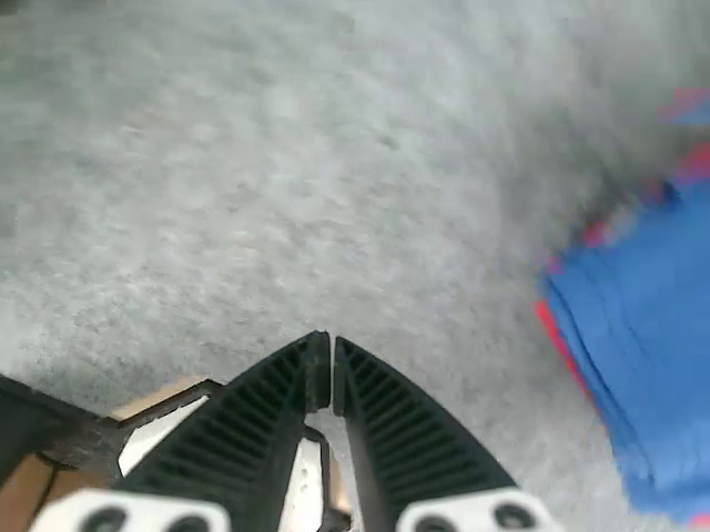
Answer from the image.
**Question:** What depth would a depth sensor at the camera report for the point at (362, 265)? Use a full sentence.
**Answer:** The range from the camera to the point at (362, 265) is 21.5 cm.

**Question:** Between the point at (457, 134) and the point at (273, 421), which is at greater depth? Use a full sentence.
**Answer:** Comparing the point at (457, 134) with the point at (273, 421), the object at greater depth is the point at (457, 134).

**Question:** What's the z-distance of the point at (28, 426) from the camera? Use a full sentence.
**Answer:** Measured from the camera, the point at (28, 426) is 24.2 cm away.

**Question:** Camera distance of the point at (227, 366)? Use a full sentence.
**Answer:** From where the picture was taken, the point at (227, 366) is about 24.1 cm away.

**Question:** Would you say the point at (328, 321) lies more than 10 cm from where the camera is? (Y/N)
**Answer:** Y

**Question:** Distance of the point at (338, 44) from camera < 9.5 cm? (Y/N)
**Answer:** N

